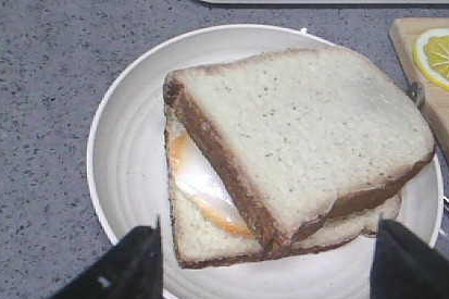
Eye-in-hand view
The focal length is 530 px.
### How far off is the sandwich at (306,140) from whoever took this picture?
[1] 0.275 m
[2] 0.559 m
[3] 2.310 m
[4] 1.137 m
1

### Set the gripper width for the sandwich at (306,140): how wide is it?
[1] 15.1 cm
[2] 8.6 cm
1

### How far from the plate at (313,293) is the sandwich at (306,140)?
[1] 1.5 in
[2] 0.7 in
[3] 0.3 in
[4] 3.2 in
4

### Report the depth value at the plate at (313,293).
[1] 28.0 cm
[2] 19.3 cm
1

